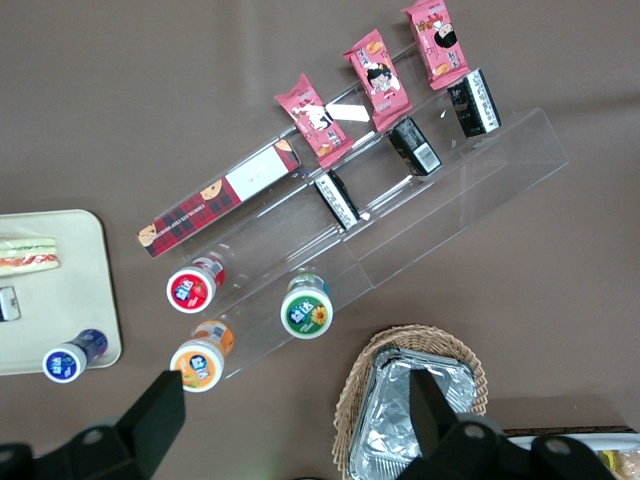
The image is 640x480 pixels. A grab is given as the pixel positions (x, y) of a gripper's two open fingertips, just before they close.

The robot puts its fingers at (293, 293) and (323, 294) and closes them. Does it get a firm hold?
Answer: No

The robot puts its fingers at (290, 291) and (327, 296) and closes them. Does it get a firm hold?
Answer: No

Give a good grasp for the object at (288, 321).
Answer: [[274, 302], [341, 306]]

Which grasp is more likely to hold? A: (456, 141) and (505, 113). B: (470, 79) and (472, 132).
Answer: A

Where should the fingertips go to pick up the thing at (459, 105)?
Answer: [[440, 111], [503, 102]]

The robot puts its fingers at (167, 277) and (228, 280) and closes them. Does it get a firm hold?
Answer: Yes

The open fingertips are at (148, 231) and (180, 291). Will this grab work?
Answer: No

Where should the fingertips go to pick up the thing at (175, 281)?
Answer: [[176, 261], [218, 305]]

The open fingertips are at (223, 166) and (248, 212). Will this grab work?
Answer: Yes

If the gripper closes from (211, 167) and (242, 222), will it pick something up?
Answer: Yes

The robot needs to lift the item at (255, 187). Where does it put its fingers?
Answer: [[209, 178], [235, 217]]

